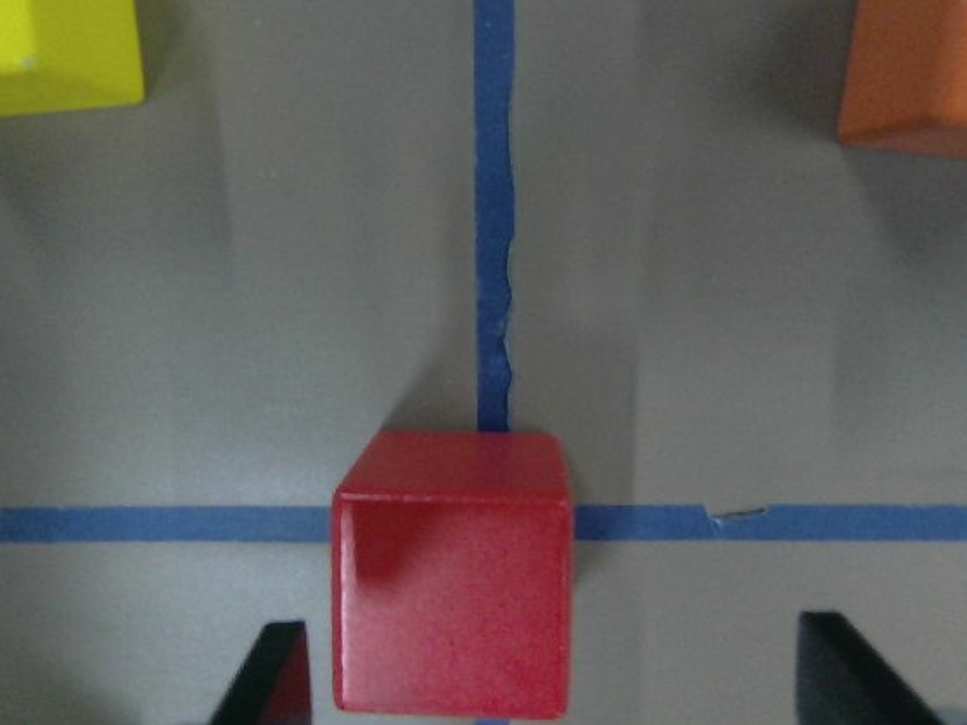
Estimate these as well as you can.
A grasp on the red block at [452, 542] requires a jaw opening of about 5 centimetres.
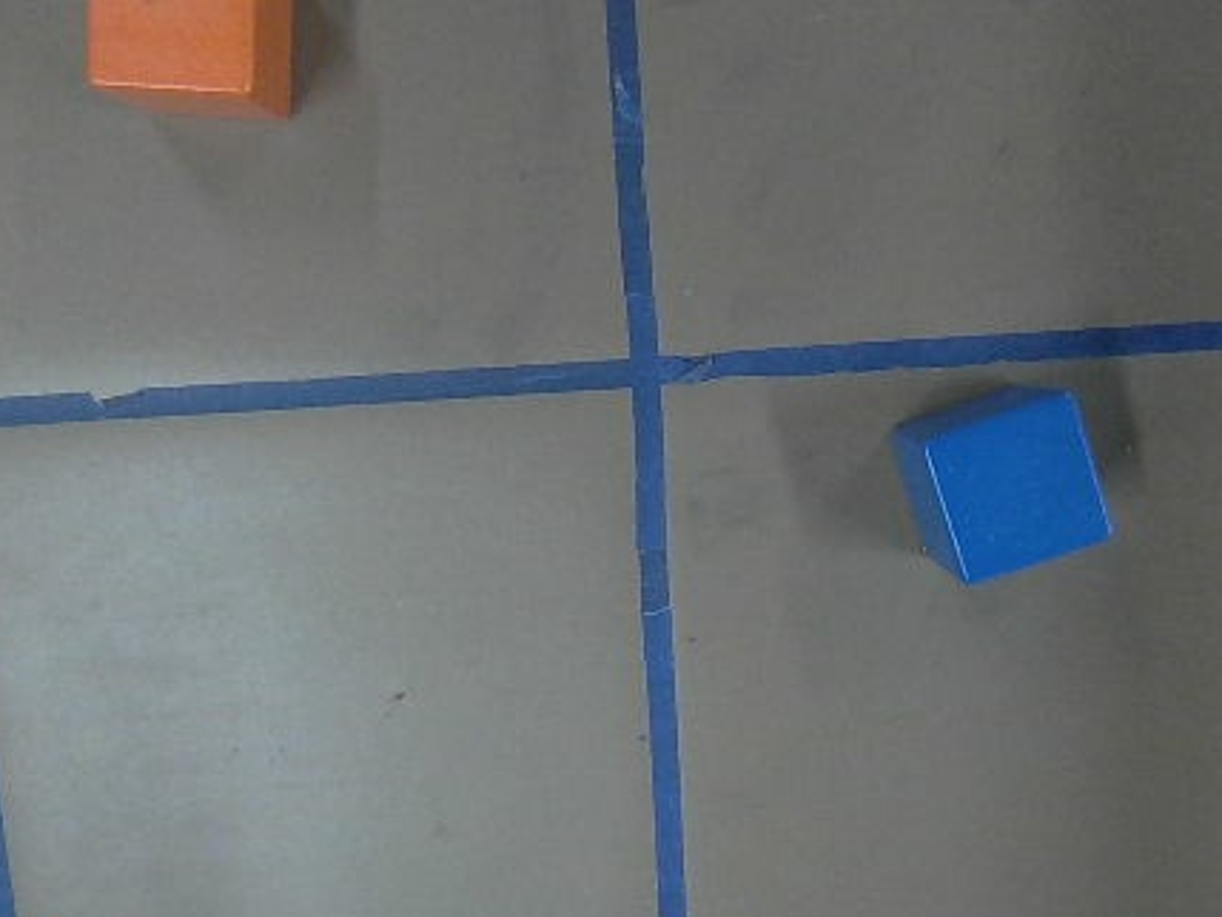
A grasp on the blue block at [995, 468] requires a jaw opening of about 6 centimetres.
